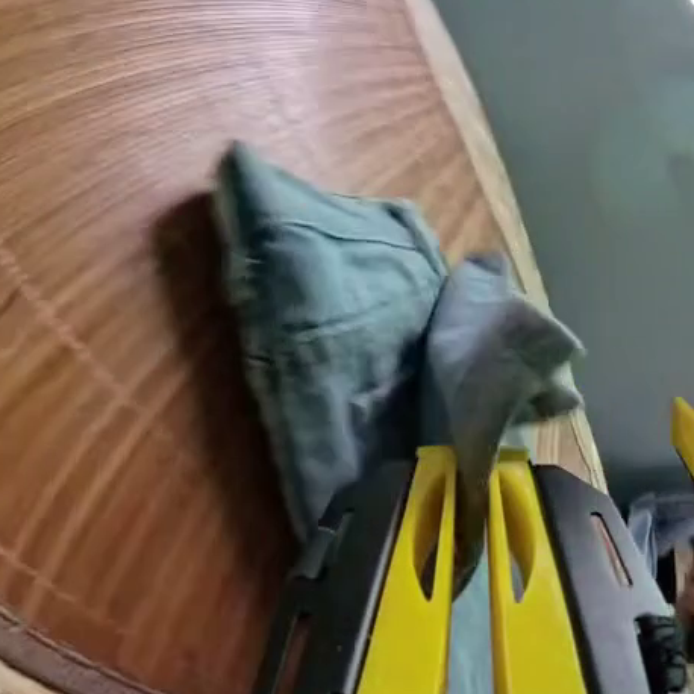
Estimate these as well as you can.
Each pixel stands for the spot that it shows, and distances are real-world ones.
The distance of the spot at [205, 423] from the spot at [491, 88] is about 136.4 cm.
Of the two, the spot at [208, 602] and the spot at [205, 423], the one nearest the camera is the spot at [208, 602].
The distance between the lens and the spot at [491, 88] is 116.3 cm.
The distance from the camera to the spot at [661, 488] is 159.6 cm.
Seen from the camera, of the spot at [206, 303] and the spot at [555, 676] the further one is the spot at [206, 303].
In this image, the depth of the spot at [179, 549] is roughly 15.1 cm.
